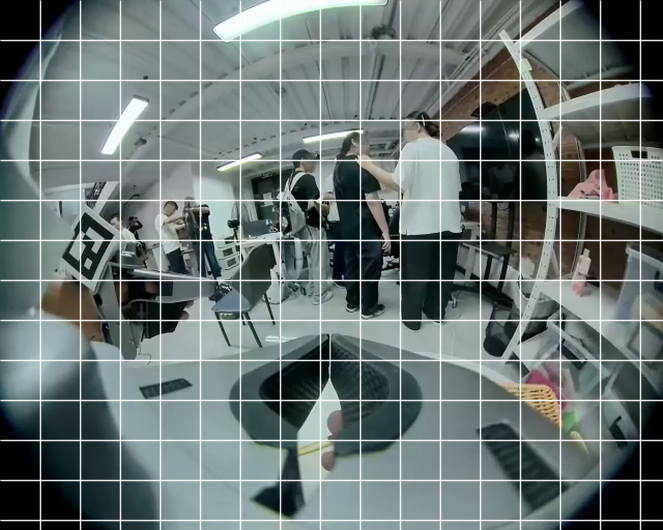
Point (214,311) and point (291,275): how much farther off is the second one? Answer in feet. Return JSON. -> {"result_ft": 3.4}
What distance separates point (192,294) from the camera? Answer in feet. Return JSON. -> {"result_ft": 0.5}
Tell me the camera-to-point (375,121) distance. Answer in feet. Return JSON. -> {"result_ft": 8.5}
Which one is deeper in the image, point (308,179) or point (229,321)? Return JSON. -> {"result": "point (229,321)"}
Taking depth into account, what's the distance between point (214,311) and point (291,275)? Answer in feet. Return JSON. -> {"result_ft": 3.7}
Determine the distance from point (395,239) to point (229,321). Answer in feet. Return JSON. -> {"result_ft": 7.3}
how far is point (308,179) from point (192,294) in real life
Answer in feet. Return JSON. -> {"result_ft": 4.6}
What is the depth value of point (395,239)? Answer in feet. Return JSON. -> {"result_ft": 6.2}
